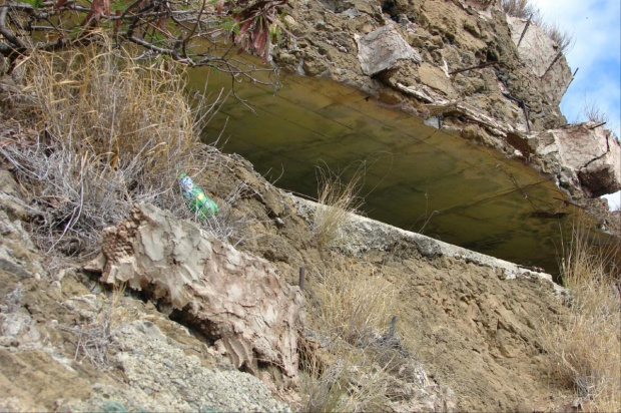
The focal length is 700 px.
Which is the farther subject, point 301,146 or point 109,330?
point 301,146

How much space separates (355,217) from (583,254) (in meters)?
3.14

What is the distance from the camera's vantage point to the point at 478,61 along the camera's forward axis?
7809 millimetres

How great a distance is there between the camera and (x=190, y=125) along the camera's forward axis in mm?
4254

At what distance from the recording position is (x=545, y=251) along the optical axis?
8883 mm

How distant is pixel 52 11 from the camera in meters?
4.47

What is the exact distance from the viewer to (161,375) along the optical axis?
2.68 meters

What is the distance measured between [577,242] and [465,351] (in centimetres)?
321

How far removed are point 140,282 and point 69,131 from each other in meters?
1.09

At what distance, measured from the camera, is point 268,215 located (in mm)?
5023

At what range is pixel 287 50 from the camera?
18.6 ft

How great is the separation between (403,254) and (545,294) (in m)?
1.70

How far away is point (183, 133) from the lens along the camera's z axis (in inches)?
166

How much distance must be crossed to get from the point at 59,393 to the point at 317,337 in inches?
75.5

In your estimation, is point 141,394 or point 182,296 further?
point 182,296

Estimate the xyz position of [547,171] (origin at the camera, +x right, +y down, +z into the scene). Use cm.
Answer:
(240, -35, 709)

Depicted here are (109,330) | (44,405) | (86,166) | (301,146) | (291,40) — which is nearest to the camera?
(44,405)

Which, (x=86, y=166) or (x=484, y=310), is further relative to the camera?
(x=484, y=310)

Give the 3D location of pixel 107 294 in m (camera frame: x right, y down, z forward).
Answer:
(-0.88, 0.38, 3.03)

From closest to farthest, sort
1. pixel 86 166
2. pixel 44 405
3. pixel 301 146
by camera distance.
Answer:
pixel 44 405, pixel 86 166, pixel 301 146

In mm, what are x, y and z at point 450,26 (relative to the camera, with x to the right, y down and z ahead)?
(1525, -1962, 7648)

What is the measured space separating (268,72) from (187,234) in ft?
8.48

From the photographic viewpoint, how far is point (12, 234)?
3.00 m
